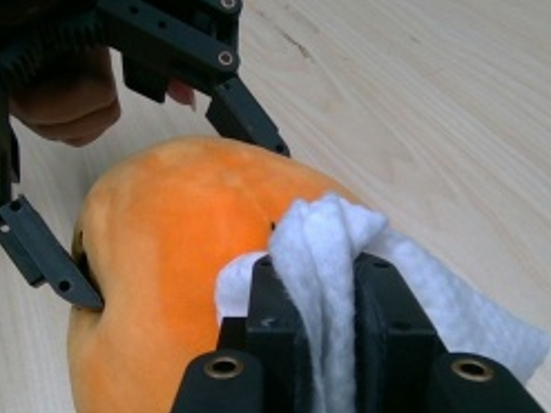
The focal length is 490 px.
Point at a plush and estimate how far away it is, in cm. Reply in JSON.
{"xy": [184, 206], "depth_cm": 11.4}
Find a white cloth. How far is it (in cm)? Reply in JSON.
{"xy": [329, 228], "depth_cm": 9.4}
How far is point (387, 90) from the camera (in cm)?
33.8
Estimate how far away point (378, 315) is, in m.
0.07
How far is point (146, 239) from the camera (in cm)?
11.9
